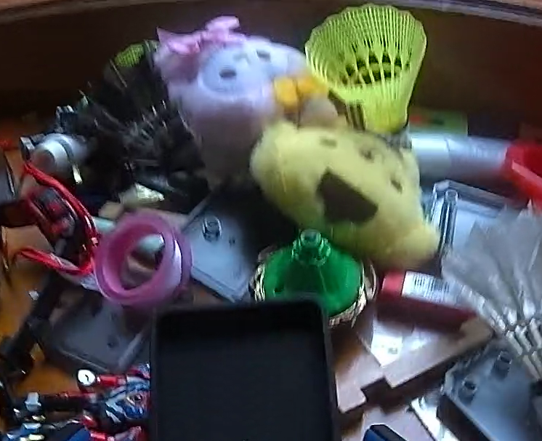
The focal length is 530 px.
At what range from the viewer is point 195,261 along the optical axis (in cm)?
26.0

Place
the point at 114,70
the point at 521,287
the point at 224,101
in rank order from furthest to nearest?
the point at 114,70, the point at 224,101, the point at 521,287

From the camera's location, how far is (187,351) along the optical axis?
0.618ft

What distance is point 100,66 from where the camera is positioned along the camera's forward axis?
0.40 metres

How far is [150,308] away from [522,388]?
0.535 ft

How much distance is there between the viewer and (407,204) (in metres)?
0.24

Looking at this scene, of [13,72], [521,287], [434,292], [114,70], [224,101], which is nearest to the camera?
[521,287]

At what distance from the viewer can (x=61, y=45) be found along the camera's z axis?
0.40 m

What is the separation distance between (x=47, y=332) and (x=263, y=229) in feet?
0.38

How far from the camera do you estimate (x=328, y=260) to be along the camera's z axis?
219 millimetres

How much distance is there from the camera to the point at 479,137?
13.07 inches

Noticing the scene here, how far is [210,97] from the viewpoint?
0.27m

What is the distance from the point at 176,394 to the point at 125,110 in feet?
0.60

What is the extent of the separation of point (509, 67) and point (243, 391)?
0.27 m

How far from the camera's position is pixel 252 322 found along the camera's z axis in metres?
0.19

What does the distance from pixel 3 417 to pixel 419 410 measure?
177mm

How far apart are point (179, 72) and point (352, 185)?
11.8 cm

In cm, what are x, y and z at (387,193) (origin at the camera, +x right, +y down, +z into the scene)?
(5.2, -1.3, 23.9)

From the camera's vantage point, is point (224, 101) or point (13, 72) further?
point (13, 72)

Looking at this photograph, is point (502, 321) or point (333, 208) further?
point (333, 208)

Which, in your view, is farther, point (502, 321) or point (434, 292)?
point (434, 292)

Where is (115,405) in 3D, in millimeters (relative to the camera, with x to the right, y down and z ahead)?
(-60, 71, 194)

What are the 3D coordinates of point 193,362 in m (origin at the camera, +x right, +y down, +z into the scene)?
(-0.027, 0.050, 0.186)
